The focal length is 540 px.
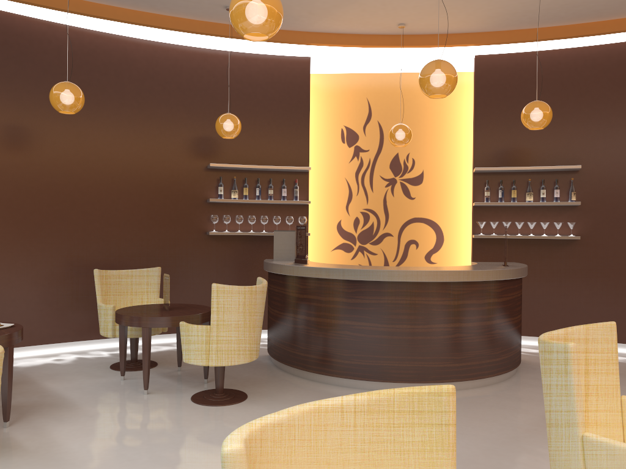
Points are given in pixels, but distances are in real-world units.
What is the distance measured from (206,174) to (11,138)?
2239mm

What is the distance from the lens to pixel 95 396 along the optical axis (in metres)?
4.64

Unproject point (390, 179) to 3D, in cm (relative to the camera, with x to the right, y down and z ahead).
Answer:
(115, -81, 805)

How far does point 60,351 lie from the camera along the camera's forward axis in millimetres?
6306

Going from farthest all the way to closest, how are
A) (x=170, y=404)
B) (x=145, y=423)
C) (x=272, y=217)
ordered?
1. (x=272, y=217)
2. (x=170, y=404)
3. (x=145, y=423)

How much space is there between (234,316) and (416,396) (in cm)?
297

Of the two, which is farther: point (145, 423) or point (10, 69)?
point (10, 69)

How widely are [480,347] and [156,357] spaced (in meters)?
3.48

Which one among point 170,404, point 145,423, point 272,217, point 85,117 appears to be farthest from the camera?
point 272,217

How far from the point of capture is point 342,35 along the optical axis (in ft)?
23.0

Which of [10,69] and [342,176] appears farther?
[342,176]

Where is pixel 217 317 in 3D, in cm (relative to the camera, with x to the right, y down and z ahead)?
(-75, 66, 426)

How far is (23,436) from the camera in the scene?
3.72 meters

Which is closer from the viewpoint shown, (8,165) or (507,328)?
(507,328)

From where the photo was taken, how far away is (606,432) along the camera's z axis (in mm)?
2528

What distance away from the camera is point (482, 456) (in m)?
3.48

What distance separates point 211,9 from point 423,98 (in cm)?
334

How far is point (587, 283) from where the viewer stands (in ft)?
22.3

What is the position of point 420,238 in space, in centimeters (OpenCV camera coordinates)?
(160, 6, 801)

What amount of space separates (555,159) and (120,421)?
588 centimetres

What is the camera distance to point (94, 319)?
6493 mm

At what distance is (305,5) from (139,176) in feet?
9.39

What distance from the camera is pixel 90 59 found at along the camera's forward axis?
6.44m
